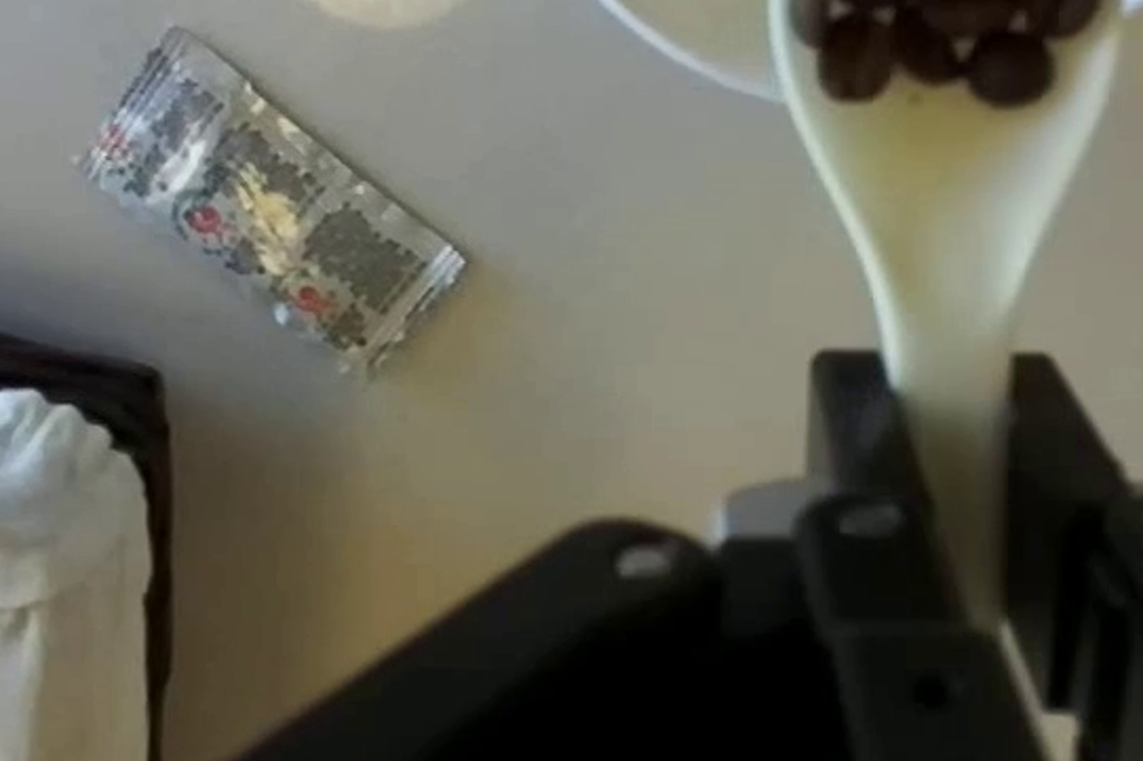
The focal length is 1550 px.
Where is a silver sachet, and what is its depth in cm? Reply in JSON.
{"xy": [279, 207], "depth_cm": 31.2}
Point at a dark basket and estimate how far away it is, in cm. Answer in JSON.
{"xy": [121, 388], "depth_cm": 30.9}
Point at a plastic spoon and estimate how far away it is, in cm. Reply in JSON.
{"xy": [945, 207], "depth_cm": 15.7}
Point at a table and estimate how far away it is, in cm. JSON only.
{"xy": [551, 441], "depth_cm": 32.8}
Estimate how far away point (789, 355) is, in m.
0.32
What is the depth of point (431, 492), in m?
0.34
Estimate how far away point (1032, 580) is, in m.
0.15
